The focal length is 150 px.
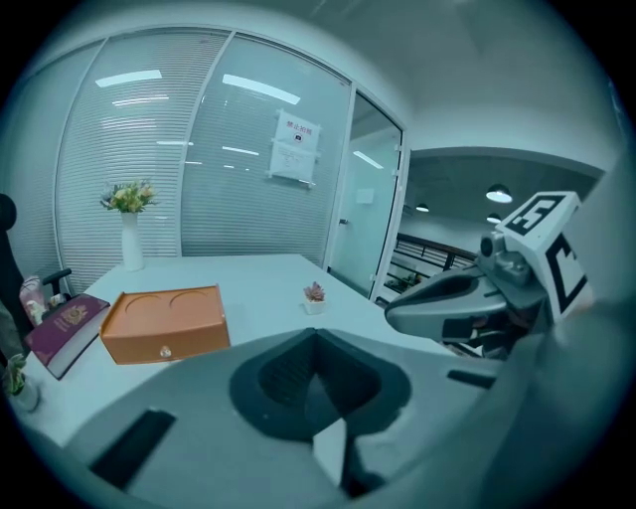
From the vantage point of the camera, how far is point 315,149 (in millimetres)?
1001

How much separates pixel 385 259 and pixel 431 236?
404.5 cm

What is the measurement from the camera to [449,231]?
3891 millimetres

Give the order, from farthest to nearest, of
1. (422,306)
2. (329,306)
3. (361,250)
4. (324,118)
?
(361,250)
(324,118)
(329,306)
(422,306)

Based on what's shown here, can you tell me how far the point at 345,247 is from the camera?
242.2 centimetres

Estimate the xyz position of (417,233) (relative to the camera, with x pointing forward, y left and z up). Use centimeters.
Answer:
(480.3, -371.4, 77.7)

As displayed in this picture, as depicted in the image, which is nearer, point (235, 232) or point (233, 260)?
point (233, 260)

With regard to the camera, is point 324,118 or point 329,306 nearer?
point 329,306

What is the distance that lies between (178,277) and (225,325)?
40.4 centimetres

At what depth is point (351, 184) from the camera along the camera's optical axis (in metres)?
2.29

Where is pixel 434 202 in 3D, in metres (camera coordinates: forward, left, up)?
(4.202, -4.094, 1.797)

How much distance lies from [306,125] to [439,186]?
5.24 metres

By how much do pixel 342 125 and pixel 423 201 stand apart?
508.5 centimetres

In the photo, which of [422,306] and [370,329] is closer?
[422,306]

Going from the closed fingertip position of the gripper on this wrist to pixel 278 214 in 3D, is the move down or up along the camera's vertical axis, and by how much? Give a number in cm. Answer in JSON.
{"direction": "up", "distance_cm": 34.1}

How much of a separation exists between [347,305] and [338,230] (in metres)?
2.18

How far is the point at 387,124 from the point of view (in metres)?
1.50

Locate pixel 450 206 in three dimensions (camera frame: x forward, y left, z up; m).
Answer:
(3.775, -4.394, 1.572)

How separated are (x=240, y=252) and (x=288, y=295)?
0.65 metres

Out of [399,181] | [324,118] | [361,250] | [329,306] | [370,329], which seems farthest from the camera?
[361,250]

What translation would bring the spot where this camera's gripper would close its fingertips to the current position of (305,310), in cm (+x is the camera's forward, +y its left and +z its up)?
(31.1, 3.7, -11.1)

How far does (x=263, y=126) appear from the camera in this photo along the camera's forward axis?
2.537 feet

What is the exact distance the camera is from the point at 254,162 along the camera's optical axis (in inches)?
32.81

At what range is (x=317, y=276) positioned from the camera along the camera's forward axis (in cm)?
67.4

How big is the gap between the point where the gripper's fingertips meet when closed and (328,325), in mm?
293

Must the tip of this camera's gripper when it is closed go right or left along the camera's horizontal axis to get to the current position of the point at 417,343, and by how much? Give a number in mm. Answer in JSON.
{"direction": "right", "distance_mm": 261}

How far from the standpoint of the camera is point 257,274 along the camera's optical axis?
59.9cm
